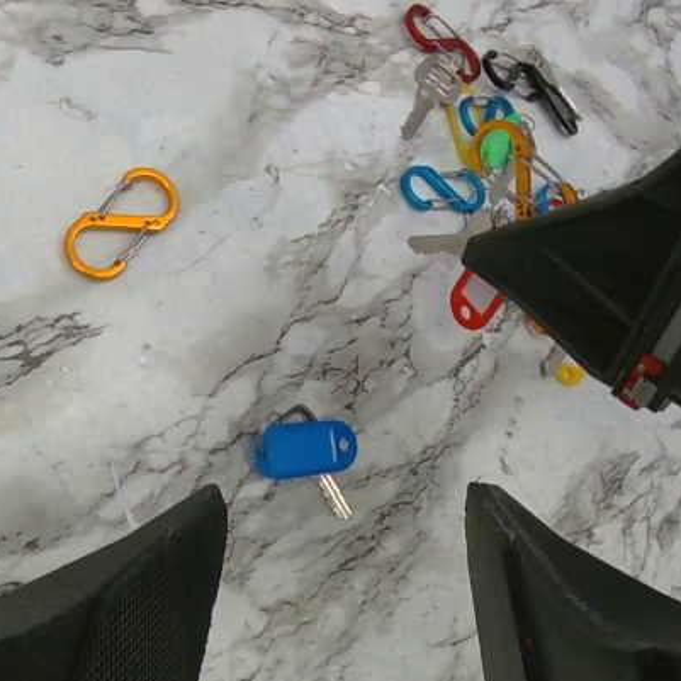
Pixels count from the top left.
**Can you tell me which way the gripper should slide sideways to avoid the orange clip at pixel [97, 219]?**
right

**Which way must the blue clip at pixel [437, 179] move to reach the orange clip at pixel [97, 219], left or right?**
left

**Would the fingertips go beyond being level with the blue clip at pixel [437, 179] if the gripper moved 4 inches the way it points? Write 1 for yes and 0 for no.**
0

